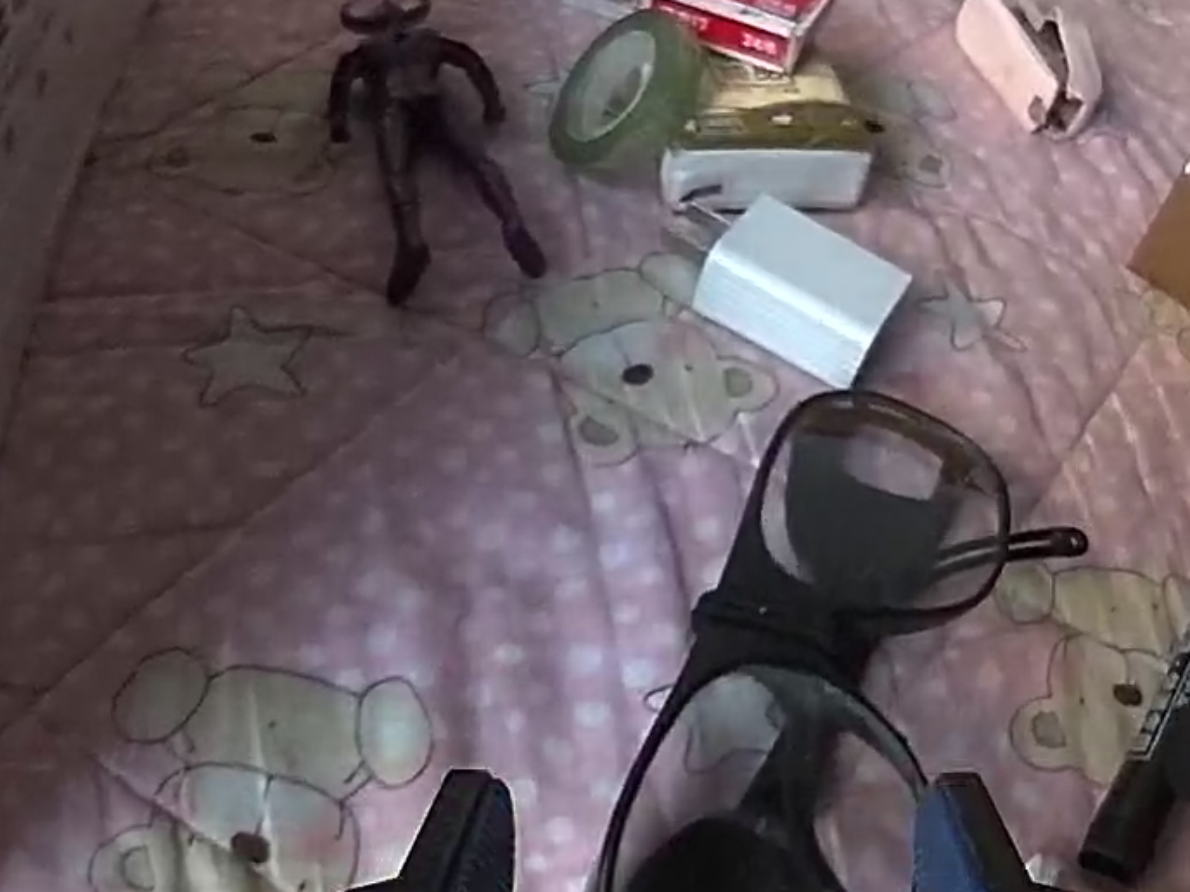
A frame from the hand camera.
### Sweeping across the picture rightward, which of the green tape roll or the dark figurine gets touched last?
The green tape roll.

### With image x growing to the right, if the target is the green tape roll and the gripper is at the dark figurine, is the error (target x minus gripper x) negative or positive?
Positive.

### If the camera were level and pointing due north, would the white charger be toward the east or west?
East.

### If pixel rows were numbered from the bottom of the photo upward, which of the white charger or the dark figurine would sit on a higher-numbered row?
The dark figurine.

### Of the two sideways gaps around the white charger, is the gap to the left border the smaller one?
No.

